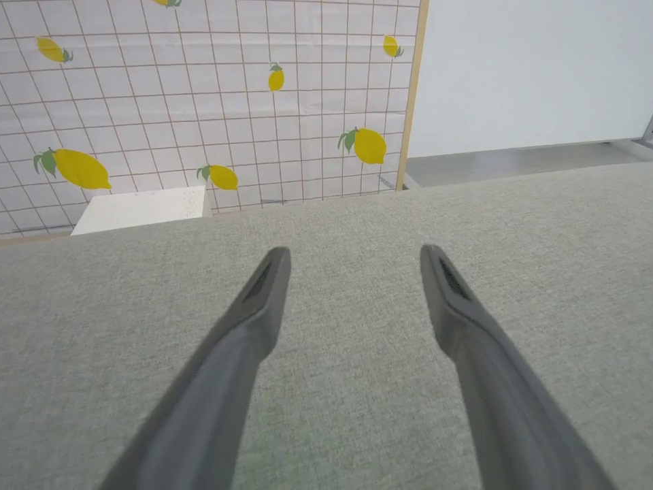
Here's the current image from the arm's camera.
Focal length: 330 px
the lemon-print screen at (162, 103)–pixel (317, 78) distance (m): 0.293
deeper of pixel (327, 271) and pixel (13, 237): pixel (13, 237)
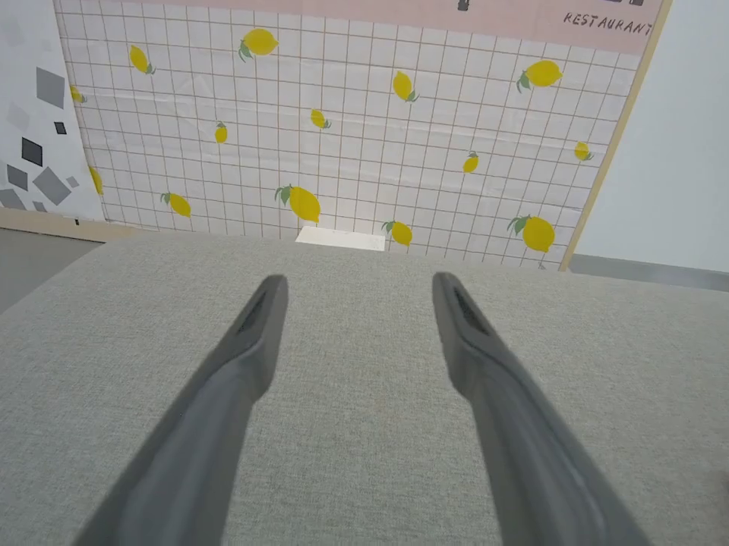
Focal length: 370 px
the grey fabric-covered platform at (355, 424)–pixel (447, 403) distance (m): 0.065
deeper of the grey fabric-covered platform at (355, 424) and pixel (65, 221): pixel (65, 221)
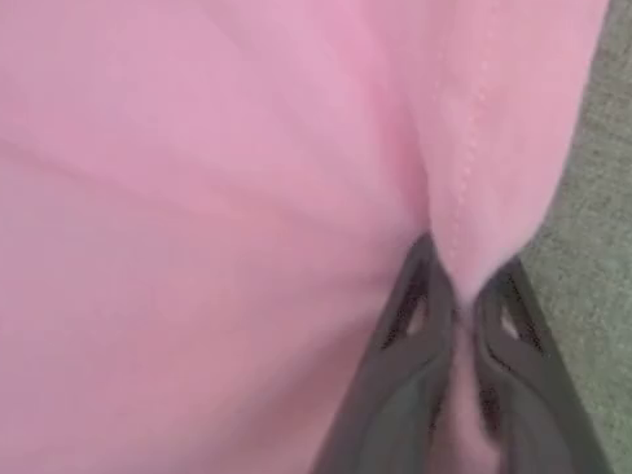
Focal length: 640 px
pixel (452, 144)–the hem at (516, 53) distance (m): 0.016
